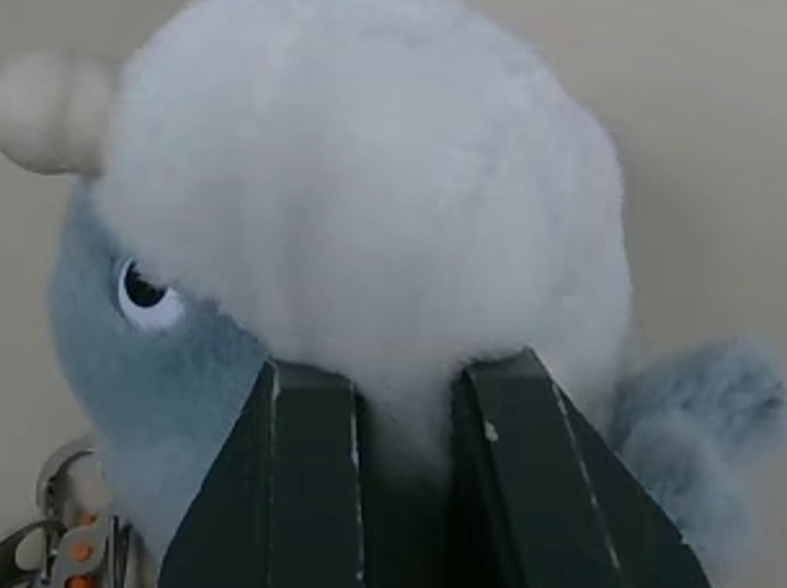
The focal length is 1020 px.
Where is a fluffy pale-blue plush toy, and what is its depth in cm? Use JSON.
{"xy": [339, 176], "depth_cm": 8.3}
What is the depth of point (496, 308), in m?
0.08
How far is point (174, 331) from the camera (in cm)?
10.1
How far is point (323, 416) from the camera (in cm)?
7.7
